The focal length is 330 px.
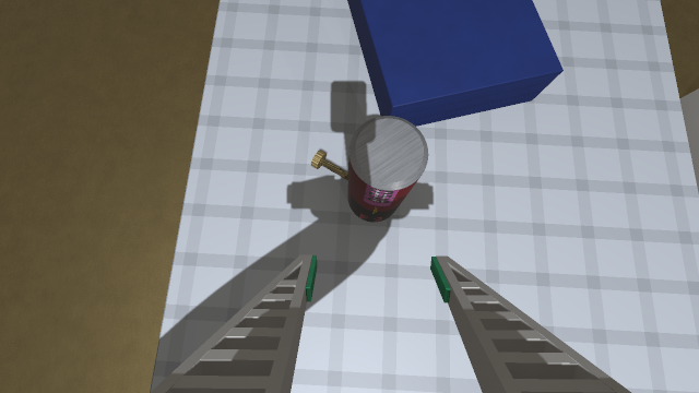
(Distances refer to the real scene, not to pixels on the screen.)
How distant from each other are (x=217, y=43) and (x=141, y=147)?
3.317 ft

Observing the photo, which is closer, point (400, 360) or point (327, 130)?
point (400, 360)

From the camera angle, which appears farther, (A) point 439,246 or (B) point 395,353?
(A) point 439,246

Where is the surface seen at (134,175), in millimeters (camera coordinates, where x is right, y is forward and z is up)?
(-758, 1184, 75)

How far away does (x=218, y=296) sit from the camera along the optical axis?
1.064ft

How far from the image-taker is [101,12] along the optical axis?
4.409ft

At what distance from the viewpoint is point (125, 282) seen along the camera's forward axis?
109.6 cm

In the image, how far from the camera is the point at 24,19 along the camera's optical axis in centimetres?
133.3

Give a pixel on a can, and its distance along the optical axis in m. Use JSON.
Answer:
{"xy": [383, 166], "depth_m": 0.216}

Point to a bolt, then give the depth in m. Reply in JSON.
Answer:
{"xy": [327, 164], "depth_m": 0.344}

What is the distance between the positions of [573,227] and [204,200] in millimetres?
382

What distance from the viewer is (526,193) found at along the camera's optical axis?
1.156 feet

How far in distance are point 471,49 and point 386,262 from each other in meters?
0.224

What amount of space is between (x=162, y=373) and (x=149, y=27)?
1.458m

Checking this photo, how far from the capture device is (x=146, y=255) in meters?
1.117

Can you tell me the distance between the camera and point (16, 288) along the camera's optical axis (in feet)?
3.569

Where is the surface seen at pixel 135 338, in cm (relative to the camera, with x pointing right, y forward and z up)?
(-67.3, 105.6, -44.9)

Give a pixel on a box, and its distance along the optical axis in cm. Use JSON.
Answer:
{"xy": [452, 56], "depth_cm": 32.4}

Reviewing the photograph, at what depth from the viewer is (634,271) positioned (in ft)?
1.097

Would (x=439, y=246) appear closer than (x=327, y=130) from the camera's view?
Yes
